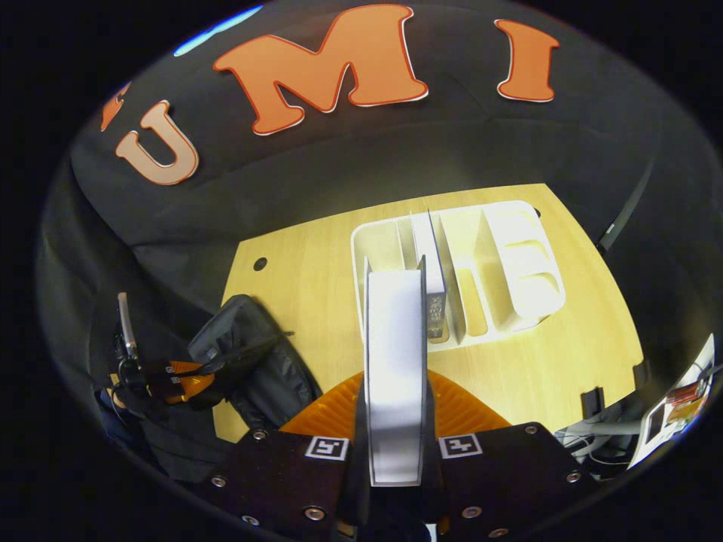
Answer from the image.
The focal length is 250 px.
Q: What's the depth to the point at 393,446? Tell me briefly.
A: Estimated at 10 cm.
Q: How far is the white bookshelf located at 498,301 located from the point at 393,446? Tell me briefly.
A: Roughly 37 cm in a straight line.
Q: How far away from the viewer does the white bookshelf located at 498,301 sit? Tell me briefly.
A: I'd say 38 cm.
Q: Please tell me the depth of the point at 321,210 as seen from the camera. Tell me briefly.
A: The depth is 71 cm.
Q: Kindly provide the distance between the point at 269,147 and the point at 321,210. Tell me briefly.
A: approx 29 cm
Q: Estimate depth: the point at 555,220. Tell me briefly.
A: 51 cm from the camera.
Q: Tell me the distance between the camera and the point at 288,342. Tell me briefly.
A: Its depth is about 55 cm.
